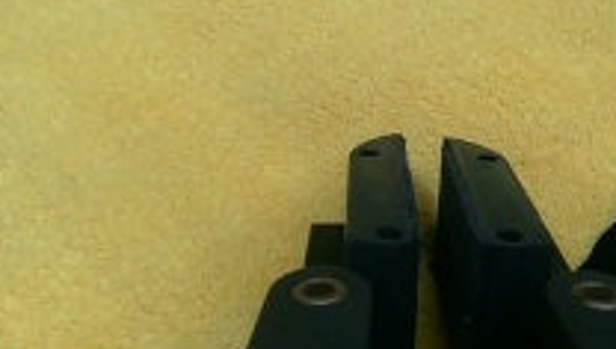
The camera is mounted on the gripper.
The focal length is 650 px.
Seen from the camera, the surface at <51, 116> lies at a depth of 0.124 meters.
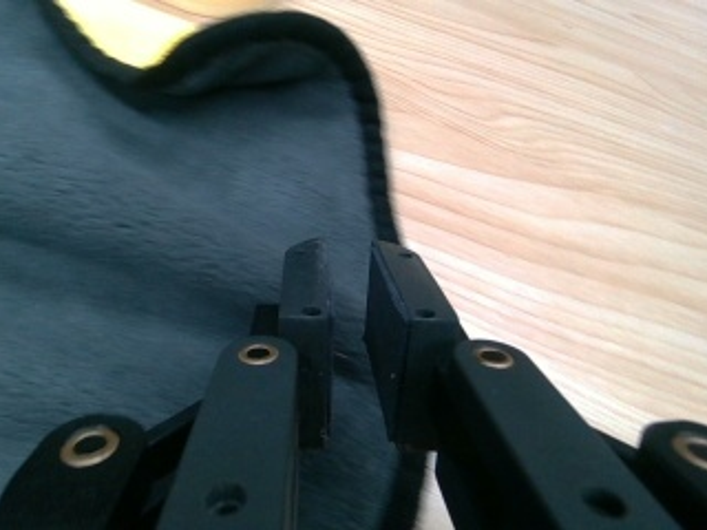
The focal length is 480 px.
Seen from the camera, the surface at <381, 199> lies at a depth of 0.163 meters.
